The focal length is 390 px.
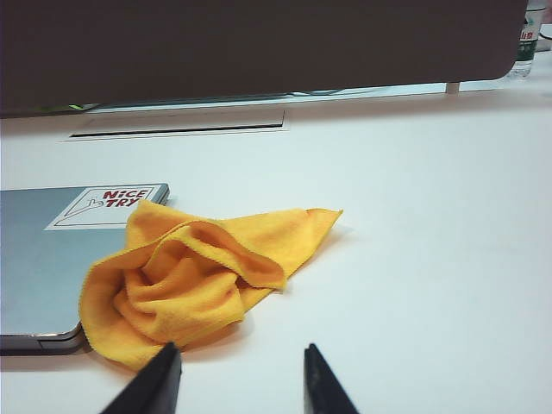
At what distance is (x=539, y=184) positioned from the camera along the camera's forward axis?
434 millimetres

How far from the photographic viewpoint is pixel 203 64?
2.378 feet

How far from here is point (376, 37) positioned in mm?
685

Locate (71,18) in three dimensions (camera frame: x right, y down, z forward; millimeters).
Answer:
(-367, -328, 688)

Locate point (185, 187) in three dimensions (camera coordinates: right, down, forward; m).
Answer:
(-0.119, -0.023, 0.491)

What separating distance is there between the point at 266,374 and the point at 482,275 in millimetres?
191

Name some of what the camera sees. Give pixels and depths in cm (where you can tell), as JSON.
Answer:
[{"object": "orange-yellow rag", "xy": [194, 272], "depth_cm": 30.6}, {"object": "lid", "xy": [52, 250], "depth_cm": 35.8}, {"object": "bottle", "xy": [528, 35]}]

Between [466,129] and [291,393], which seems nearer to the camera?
[291,393]

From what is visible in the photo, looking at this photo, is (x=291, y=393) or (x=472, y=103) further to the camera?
(x=472, y=103)

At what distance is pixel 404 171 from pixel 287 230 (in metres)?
0.192

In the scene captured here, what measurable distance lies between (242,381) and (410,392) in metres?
0.103

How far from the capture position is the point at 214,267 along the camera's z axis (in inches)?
12.31

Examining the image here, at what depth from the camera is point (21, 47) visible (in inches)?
28.40

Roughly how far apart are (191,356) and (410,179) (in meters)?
0.317

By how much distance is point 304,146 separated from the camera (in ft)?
1.885

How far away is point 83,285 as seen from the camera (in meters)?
0.284

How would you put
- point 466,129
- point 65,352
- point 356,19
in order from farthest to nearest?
point 356,19
point 466,129
point 65,352

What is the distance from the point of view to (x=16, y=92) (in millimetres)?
779
